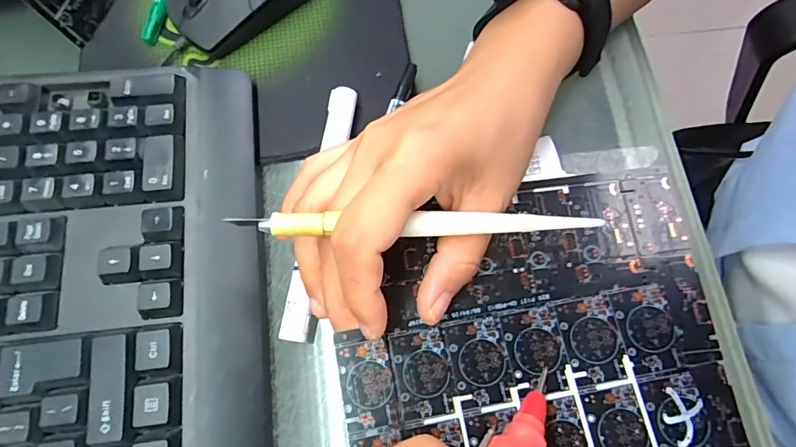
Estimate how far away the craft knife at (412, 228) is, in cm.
18.8
